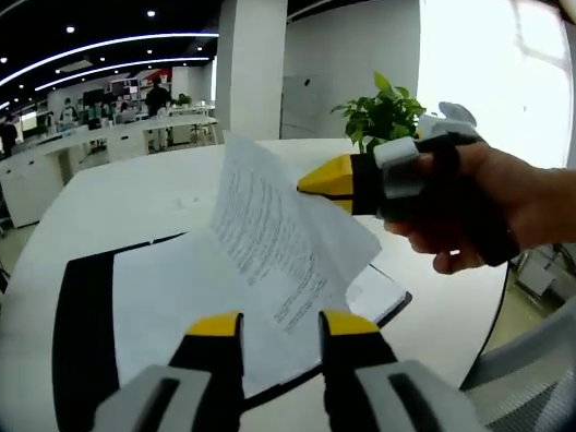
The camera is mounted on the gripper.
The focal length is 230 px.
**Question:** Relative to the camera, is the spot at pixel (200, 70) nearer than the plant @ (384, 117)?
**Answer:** No

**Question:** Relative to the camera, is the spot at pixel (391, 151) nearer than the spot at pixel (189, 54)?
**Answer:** Yes

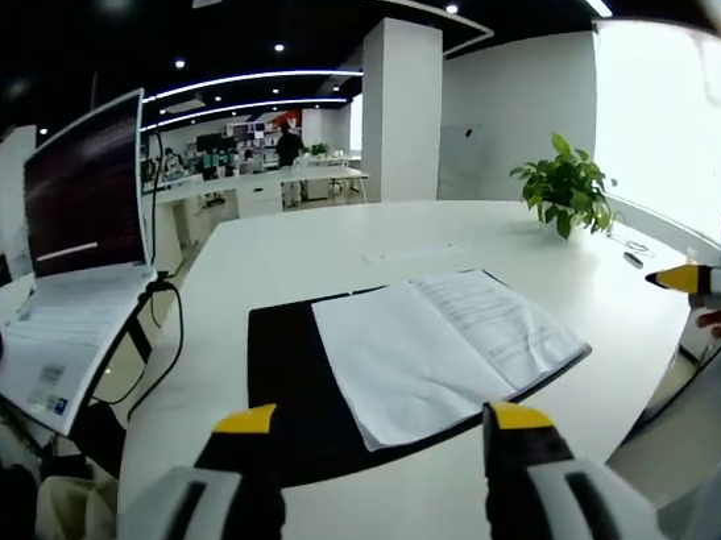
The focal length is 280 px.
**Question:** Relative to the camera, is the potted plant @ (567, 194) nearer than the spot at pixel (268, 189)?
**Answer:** Yes

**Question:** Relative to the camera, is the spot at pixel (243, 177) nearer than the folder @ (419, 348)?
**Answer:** No

